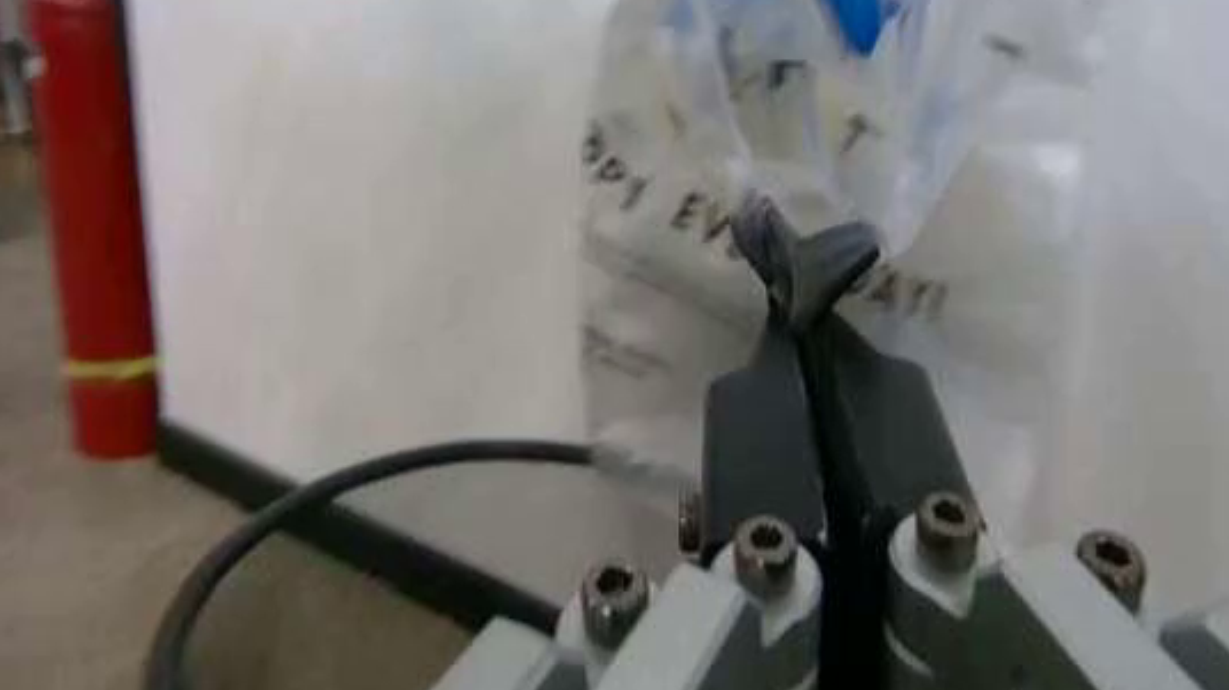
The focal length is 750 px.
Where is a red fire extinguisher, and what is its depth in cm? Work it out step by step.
Pixel: (79, 88)
Edge pixels: (51, 214), (138, 204)
Apparent size = sqrt((138 - 51)^2 + (214 - 204)^2) = 88 px
True size: about 9.7 cm
Distance = focal length * true size / apparent size = 750 * 9.7 / 88 = 82.7 cm
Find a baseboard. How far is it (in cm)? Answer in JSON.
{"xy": [462, 592], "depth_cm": 70.6}
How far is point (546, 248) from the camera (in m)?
0.612
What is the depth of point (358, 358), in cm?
72.5
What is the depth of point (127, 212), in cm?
86.7
